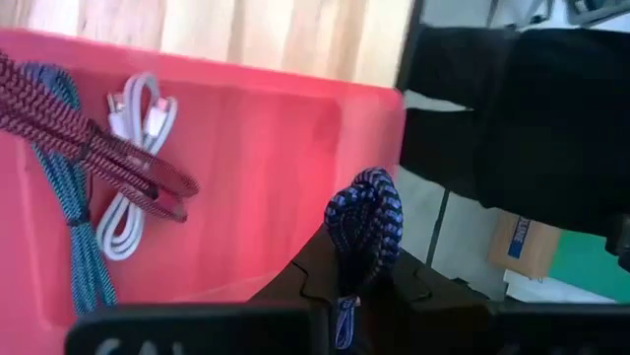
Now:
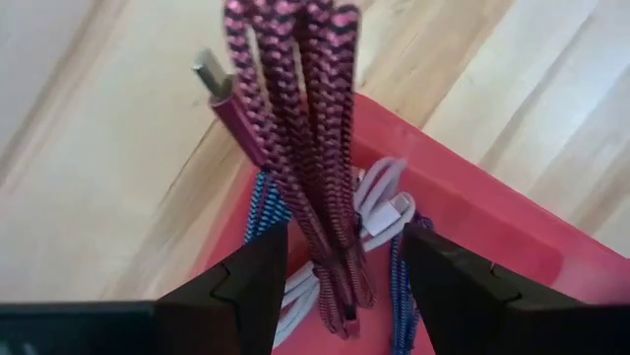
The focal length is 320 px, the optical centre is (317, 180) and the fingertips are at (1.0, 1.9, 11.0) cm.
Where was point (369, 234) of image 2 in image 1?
[150, 136]
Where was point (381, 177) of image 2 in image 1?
[133, 93]
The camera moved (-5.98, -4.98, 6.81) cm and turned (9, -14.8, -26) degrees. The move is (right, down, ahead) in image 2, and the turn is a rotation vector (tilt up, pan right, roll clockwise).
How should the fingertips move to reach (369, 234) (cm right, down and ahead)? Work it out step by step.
Same point in image 1: (150, 136)
Lens distortion: small
Without the rotation = (150, 136) rotated by (-9, 14.8, 26) degrees = (265, 143)
Parallax in x = 265 - 369 = -104 px
Pixels from centre = 265 - 317 = -52 px
Depth = (focal length · move right - pixels from centre · move ahead) / parallax = (320 · (-5.98) - (-52) · 6.81) / (-104) = (-1913.6 - (-354.12)) / (-104) = -1559.48 / (-104) = 15.0 cm
Right of the camera = (x - centre x) · depth / focal length = (369 - 317) · 15.0 / 320 = 2.4 cm
Down from the camera = (y - centre y) · depth / focal length = (234 - 180) · 15.0 / 320 = 2.5 cm
From the fingertips = (right, down, depth) - fingertips = (2.4, 2.5, 15.0) - (1.0, 1.9, 11.0) = (1.4, 0.6, 4.0) cm
Is that point where the fingertips would close? no
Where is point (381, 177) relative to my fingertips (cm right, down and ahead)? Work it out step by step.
Same point in image 1: (133, 93)
Lens distortion: small
Without the rotation = (133, 93) rotated by (-9, 14.8, 26) degrees = (271, 104)
Parallax in x = 271 - 381 = -110 px
Pixels from centre = 271 - 317 = -46 px
Depth = (focal length · move right - pixels from centre · move ahead) / parallax = (320 · (-5.98) - (-46) · 6.81) / (-110) = (-1913.6 - (-313.26)) / (-110) = -1600.34 / (-110) = 14.5 cm
Right of the camera = (x - centre x) · depth / focal length = (381 - 317) · 14.5 / 320 = 2.9 cm
Down from the camera = (y - centre y) · depth / focal length = (177 - 180) · 14.5 / 320 = -0.1 cm
From the fingertips = (right, down, depth) - fingertips = (2.9, -0.1, 14.5) - (1.0, 1.9, 11.0) = (1.9, -2.0, 3.5) cm
Is that point where the fingertips would close? no
